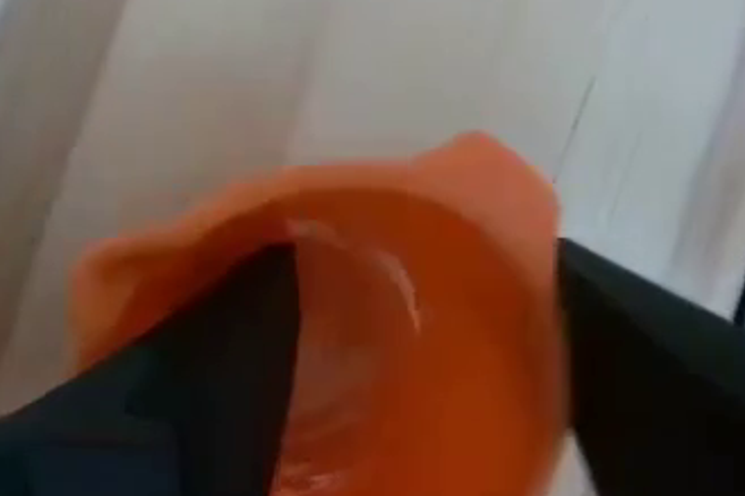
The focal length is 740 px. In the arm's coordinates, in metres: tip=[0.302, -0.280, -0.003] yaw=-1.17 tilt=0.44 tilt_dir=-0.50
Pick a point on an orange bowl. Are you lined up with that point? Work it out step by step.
Orange bowl: at (519, 263)
Spot straight below the gripper: (410, 273)
Offset right in the image ~ 0.005 m
Offset up in the image ~ 0.006 m
Image right, in the arm's axes = (cos(yaw), sin(yaw)) = (cos(-1.17), sin(-1.17)) = (0.390, -0.921)
Image up, in the arm's axes = (-sin(yaw), cos(yaw)) = (0.921, 0.390)
Move = offset right * image right + offset up * image up = 0.005 * (0.390, -0.921) + 0.006 * (0.921, 0.390) = (0.007, -0.002) m
New position = tip + move = (0.302, -0.280) + (0.007, -0.002) = (0.309, -0.282) m
Length of the move = sqrt(0.007**2 + (-0.002)**2) = 0.007 m
Lined up (within 0.02 m)? 0.007 < 0.02, so yes
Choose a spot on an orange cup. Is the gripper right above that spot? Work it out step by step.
Orange cup: at (401, 241)
Spot straight below the gripper: (410, 273)
Offset right in the image ~ -0.007 m
Offset up in the image ~ 0.007 m
Image right, in the arm's axes = (cos(yaw), sin(yaw)) = (cos(-1.17), sin(-1.17)) = (0.390, -0.921)
Image up, in the arm's axes = (-sin(yaw), cos(yaw)) = (0.921, 0.390)
Move = offset right * image right + offset up * image up = -0.007 * (0.390, -0.921) + 0.007 * (0.921, 0.390) = (0.004, 0.009) m
New position = tip + move = (0.302, -0.280) + (0.004, 0.009) = (0.306, -0.271) m
Length of the move = sqrt(0.004**2 + 0.009**2) = 0.010 m
Lined up (within 0.02 m)? 0.010 < 0.02, so yes
